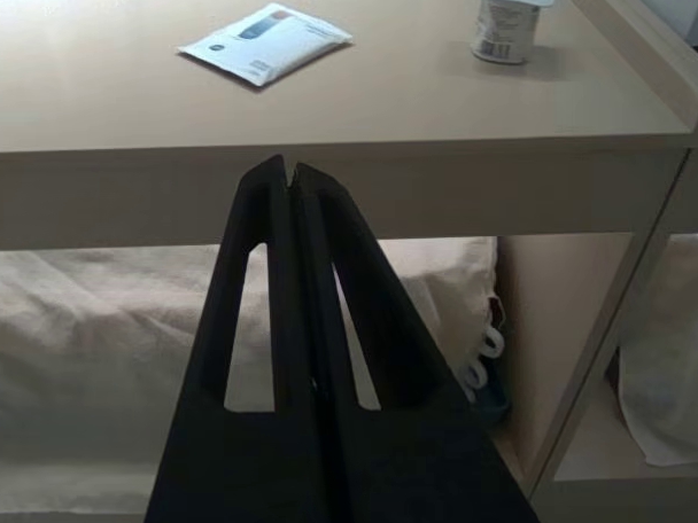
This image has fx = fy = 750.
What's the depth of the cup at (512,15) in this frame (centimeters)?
62.4 centimeters.

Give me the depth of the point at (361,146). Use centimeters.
55.3 centimeters.

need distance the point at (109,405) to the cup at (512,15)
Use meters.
0.604 meters.

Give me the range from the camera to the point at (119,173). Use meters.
0.534 meters.

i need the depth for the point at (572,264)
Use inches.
30.9 inches.

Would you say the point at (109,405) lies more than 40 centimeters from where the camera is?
Yep.

